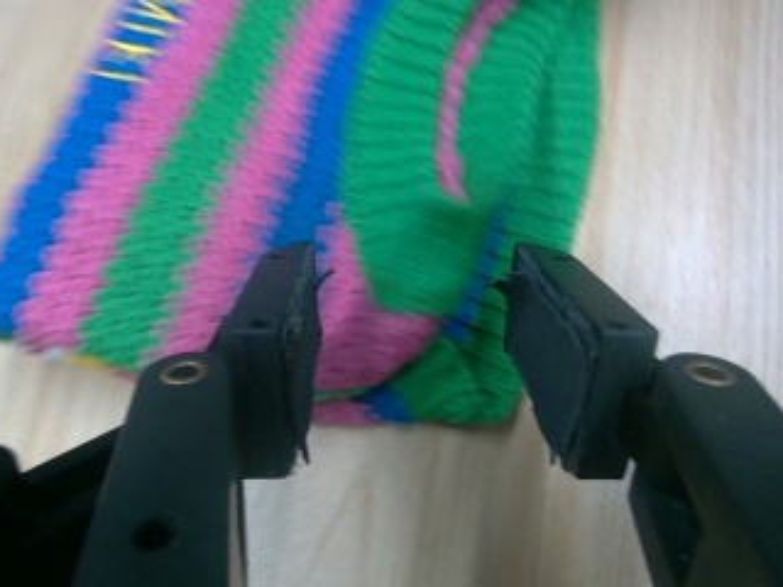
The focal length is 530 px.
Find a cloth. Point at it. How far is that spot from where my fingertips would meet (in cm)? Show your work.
Where the fingertips would meet: pixel (422, 303), depth ≈ 11.2 cm
Cloth: pixel (226, 160), depth ≈ 14.7 cm
Forward = object depth − fingertip depth = 14.7 − 11.2 = 3.5 cm
Right of the fingertips ≈ -5.1 cm
Down from the fingertips ≈ -3.9 cm
Distance = √(forward² + right² + down²) = √(3.5² + (-5.1)² + (-3.9)²) = 7.3 cm
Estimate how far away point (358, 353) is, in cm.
11.8
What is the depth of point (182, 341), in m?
0.12
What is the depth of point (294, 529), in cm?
11.3
